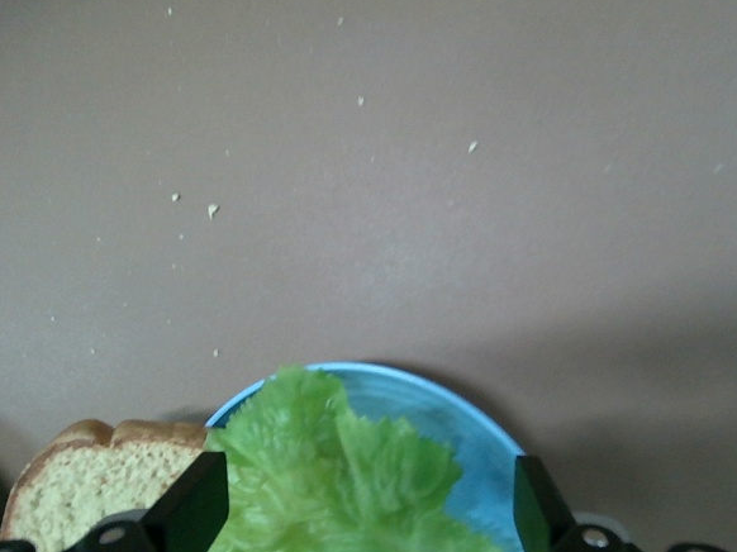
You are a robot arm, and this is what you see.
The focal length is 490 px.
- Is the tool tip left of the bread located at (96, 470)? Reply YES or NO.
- NO.
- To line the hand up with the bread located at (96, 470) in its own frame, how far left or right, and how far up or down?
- 12.6 cm left, 2.6 cm down.
